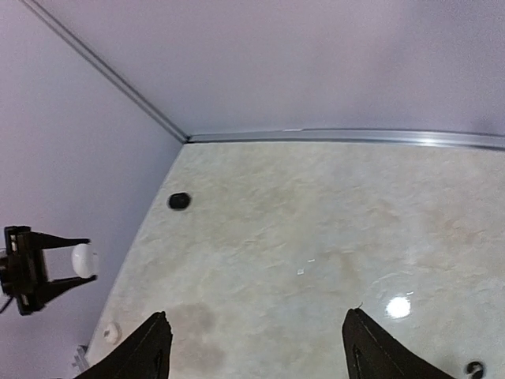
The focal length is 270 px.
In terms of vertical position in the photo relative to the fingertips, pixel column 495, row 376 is further down.
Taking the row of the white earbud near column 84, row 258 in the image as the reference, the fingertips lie below it.
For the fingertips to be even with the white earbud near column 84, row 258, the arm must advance 0.137 meters.
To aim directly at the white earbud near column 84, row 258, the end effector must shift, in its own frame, down.
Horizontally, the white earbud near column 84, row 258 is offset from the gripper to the left.
